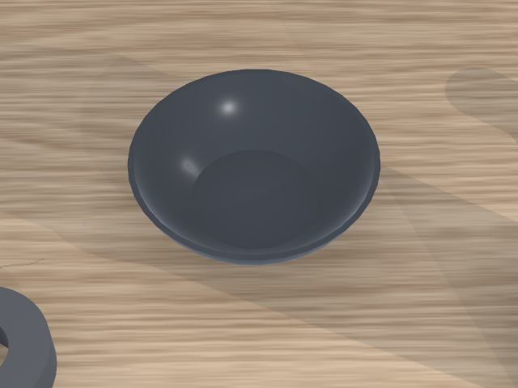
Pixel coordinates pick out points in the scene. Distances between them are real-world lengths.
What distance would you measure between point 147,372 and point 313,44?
0.229 metres

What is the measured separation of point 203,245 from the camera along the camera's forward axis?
0.515 meters

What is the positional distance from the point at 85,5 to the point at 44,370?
0.848 ft

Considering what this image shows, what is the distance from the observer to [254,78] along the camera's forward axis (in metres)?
0.558

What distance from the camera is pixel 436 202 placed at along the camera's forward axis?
54.6 centimetres

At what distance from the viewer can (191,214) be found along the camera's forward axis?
1.760ft

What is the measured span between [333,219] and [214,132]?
0.084m

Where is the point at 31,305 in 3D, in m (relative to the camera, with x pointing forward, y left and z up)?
(0.486, 0.103, -0.051)

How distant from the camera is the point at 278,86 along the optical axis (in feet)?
1.832

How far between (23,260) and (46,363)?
2.93 inches

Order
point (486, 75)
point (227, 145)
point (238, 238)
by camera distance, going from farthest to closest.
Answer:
1. point (486, 75)
2. point (227, 145)
3. point (238, 238)

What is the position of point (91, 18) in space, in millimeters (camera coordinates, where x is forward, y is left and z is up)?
(635, 99, 103)

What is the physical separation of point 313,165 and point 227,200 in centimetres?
4.9

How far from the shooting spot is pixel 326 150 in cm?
55.2

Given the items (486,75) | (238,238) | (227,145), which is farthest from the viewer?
(486,75)

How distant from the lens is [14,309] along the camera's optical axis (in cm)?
48.5

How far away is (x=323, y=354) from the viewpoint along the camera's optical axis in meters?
0.491

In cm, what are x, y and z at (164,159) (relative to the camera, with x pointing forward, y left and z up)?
(54.4, 4.8, 1.7)

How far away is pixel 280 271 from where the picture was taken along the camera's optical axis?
520mm

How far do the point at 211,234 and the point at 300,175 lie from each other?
2.30 inches

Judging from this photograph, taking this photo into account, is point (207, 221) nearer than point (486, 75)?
Yes

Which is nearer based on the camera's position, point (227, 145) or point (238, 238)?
point (238, 238)

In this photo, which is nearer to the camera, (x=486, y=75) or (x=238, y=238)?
(x=238, y=238)
